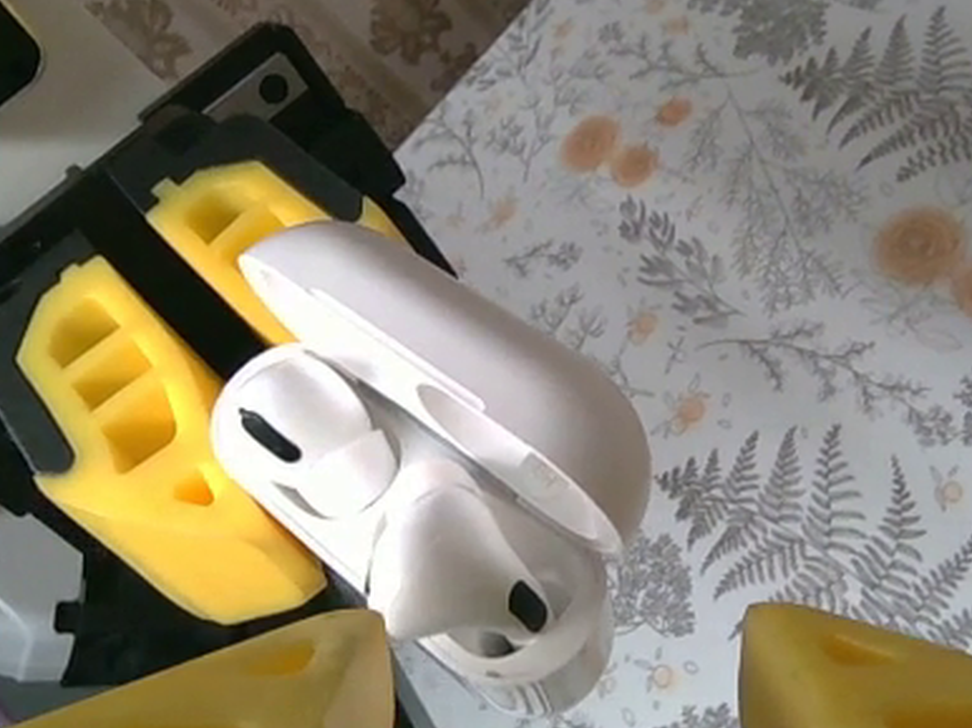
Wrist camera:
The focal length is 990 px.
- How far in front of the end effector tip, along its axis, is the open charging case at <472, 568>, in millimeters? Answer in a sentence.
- Along the tool axis, the open charging case at <472, 568> sits beyond the tool tip by 17 mm.
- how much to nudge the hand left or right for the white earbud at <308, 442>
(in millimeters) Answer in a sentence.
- The sideways correction needed to align the end effector with the white earbud at <308, 442> is 30 mm to the left.
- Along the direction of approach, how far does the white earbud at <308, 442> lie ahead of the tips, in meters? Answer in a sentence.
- In the gripper's forward direction, the gap from the tips to the white earbud at <308, 442> measures 0.028 m.
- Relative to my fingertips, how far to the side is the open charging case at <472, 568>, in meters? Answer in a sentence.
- Lining my fingers up with the open charging case at <472, 568> takes a sideways move of 0.010 m to the left.
